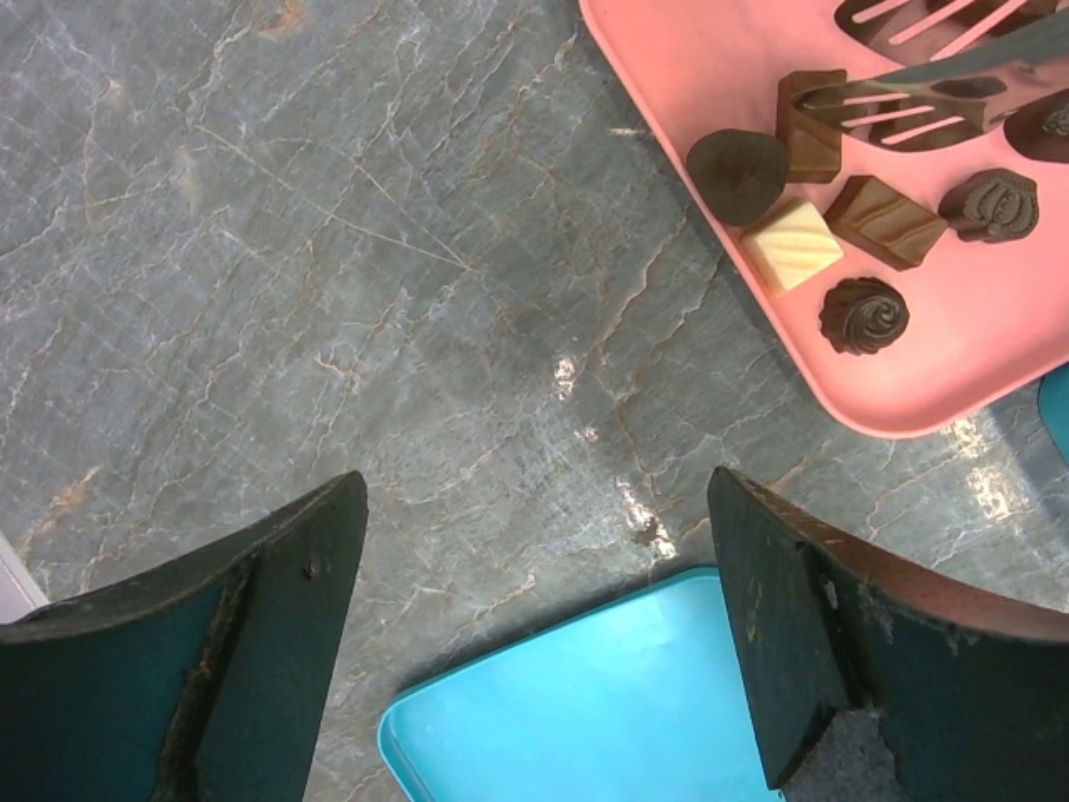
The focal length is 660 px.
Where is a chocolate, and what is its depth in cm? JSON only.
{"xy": [871, 216], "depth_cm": 22.2}
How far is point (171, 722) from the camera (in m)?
0.071
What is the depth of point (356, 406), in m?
0.281
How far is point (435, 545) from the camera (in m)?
0.289
